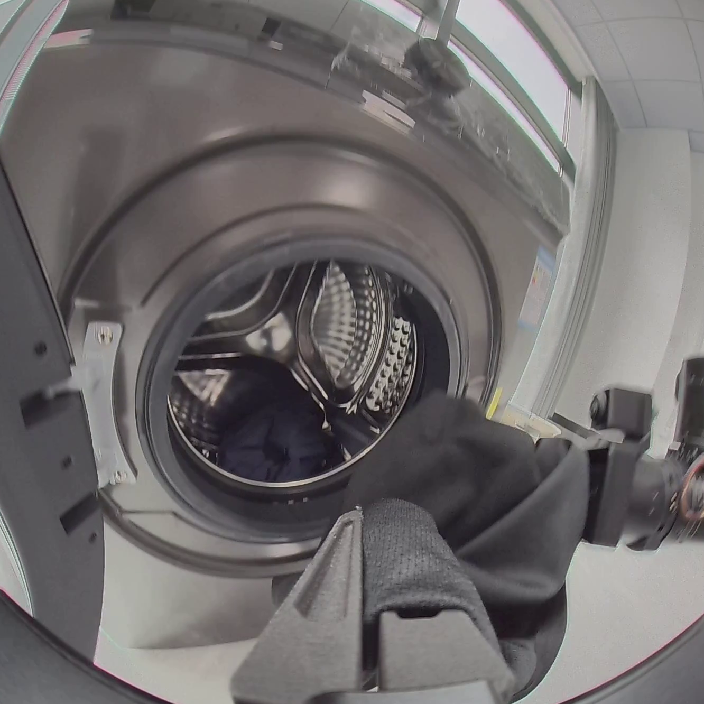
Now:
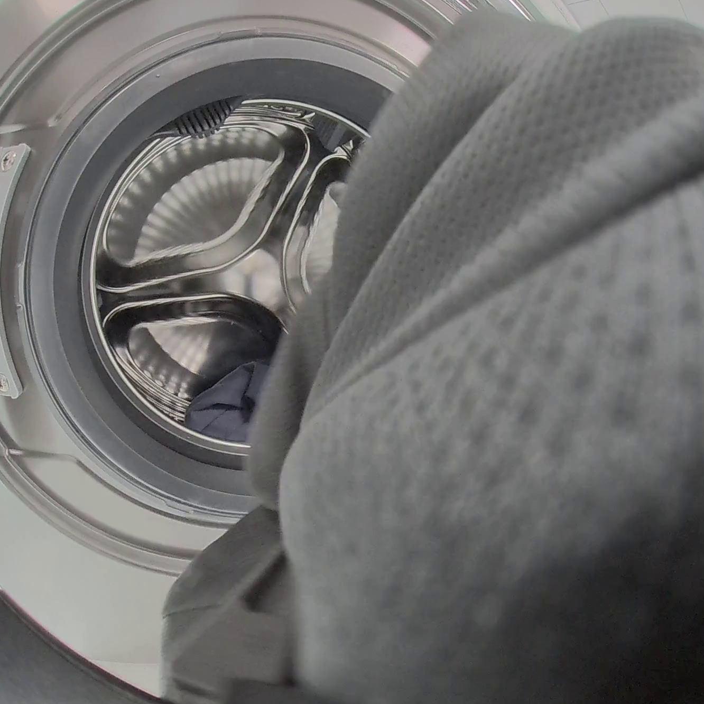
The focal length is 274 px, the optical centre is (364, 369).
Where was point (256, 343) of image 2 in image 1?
[265, 384]
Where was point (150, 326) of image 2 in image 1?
[181, 374]
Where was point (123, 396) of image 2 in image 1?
[195, 462]
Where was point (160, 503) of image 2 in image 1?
[229, 533]
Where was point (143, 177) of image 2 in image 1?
hidden
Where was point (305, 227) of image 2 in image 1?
[313, 292]
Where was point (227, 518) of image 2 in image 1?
[270, 539]
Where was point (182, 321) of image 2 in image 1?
[209, 371]
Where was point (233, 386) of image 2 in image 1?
[258, 432]
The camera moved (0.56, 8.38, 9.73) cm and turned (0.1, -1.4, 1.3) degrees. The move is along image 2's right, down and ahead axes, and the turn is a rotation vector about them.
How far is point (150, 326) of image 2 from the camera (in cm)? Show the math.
Match in image 1: (181, 374)
Lens distortion: too large to triangulate
Depth ≈ 34.1 cm
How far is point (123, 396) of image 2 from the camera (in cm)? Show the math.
Match in image 1: (195, 462)
Lens distortion: too large to triangulate
Depth ≈ 16.0 cm
